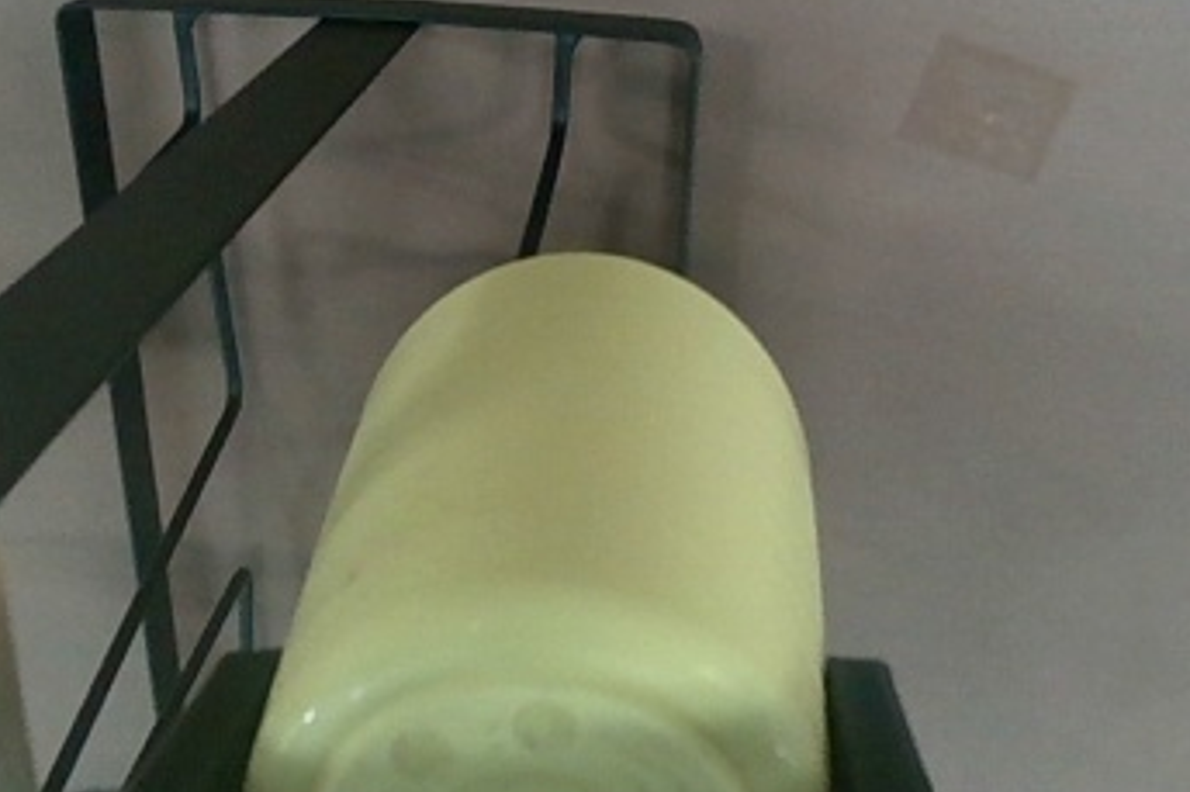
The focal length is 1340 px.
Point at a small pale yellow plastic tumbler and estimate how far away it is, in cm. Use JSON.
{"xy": [541, 783], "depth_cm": 11.8}
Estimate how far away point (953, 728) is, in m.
0.339
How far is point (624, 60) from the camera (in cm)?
27.6
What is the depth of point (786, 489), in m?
0.165
